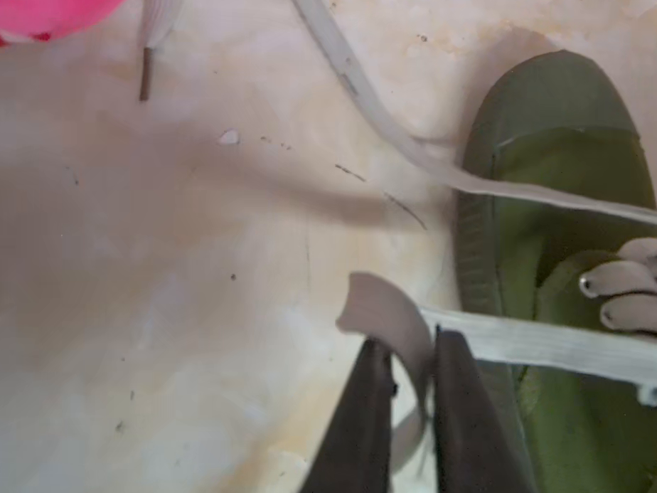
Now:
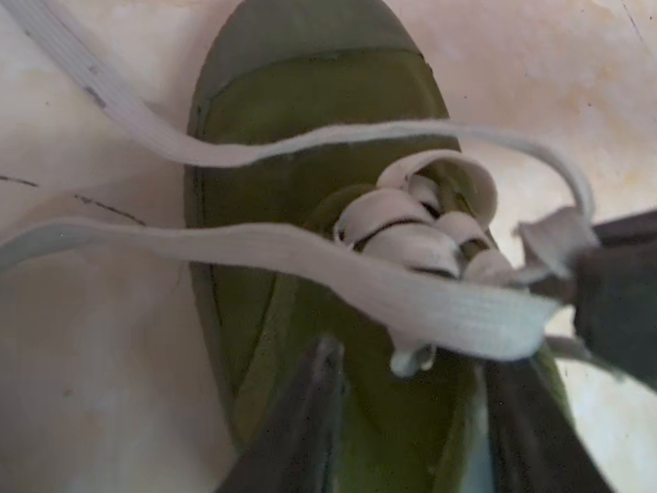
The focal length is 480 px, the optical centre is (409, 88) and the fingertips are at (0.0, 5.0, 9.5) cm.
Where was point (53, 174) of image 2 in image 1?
[374, 174]
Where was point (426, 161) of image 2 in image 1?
out of view
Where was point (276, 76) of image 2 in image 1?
[542, 140]
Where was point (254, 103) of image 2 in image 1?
[527, 160]
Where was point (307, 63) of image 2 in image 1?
[563, 133]
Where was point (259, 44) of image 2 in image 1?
[532, 111]
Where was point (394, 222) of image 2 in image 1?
[638, 291]
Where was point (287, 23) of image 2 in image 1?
[552, 96]
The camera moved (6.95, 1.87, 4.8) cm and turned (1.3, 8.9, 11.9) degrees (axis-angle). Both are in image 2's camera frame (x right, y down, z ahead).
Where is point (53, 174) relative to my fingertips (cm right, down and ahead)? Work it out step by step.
Match in image 1: (374, 174)
Lens distortion: small
Without the rotation = (374, 174) rotated by (-1.3, -8.9, -11.9) degrees = (318, 201)
Disparity in x = 318 - 53 = 265 px
Pixels from centre = 318 - 409 = -91 px
Depth = (focal length · move right - pixels from centre · move ahead) / disparity = (480 · 6.95 - (-91) · 4.8) / 265 = (3336 - (-436.8)) / 265 = 3772.8 / 265 = 14.2 cm
Right of the camera ≈ -10.5 cm
Down from the camera ≈ 2.4 cm
Offset = (right, down, depth) - fingertips = (-10.5, 2.4, 14.2) - (0.0, 5.0, 9.5) = (-10.5, -2.6, 4.7) cm
Between the fingers? no
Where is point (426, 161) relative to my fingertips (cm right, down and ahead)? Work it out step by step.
Match in image 1: out of view, so can't triangulate
Depth by eye ≈ 13.6 cm
Right of the camera ≈ 0.5 cm
Down from the camera ≈ 1.9 cm
Offset = (right, down, depth) - fingertips = (0.5, 1.9, 13.6) - (0.0, 5.0, 9.5) = (0.5, -3.1, 4.1) cm
Between the fingers? no
